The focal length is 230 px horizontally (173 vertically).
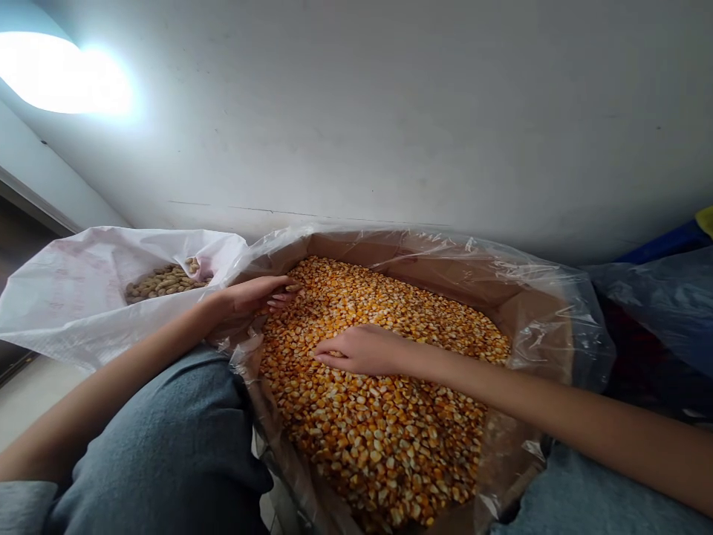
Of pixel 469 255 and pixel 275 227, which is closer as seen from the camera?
pixel 469 255

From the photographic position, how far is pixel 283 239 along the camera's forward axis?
1.298ft

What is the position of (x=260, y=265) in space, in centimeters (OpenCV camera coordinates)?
(-15.6, -0.4, 35.6)

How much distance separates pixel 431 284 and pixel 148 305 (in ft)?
1.700

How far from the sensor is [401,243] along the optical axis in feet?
1.578

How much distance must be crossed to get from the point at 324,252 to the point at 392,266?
6.31 inches

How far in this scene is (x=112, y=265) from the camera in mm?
395

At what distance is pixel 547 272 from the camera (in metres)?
0.400

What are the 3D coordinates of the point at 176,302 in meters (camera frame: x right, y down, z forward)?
(-0.242, 0.063, 0.281)

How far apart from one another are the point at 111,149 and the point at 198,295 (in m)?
0.427

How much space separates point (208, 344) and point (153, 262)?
392 millimetres

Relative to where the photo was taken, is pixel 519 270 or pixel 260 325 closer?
pixel 260 325

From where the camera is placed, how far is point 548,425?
0.649 ft

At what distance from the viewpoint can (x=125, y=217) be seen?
0.533m

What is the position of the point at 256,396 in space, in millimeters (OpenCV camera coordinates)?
(-100, 171, 222)

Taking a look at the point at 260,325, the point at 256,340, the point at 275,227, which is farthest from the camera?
the point at 275,227

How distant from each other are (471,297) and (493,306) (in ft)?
0.142

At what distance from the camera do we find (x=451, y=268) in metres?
0.489

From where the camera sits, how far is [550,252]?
0.500 m

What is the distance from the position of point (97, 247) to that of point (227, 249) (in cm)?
24.7

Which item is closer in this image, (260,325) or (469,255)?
(260,325)

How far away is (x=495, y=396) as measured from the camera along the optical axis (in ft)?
0.698

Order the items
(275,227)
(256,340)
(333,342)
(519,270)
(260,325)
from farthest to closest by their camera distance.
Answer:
1. (275,227)
2. (519,270)
3. (260,325)
4. (256,340)
5. (333,342)
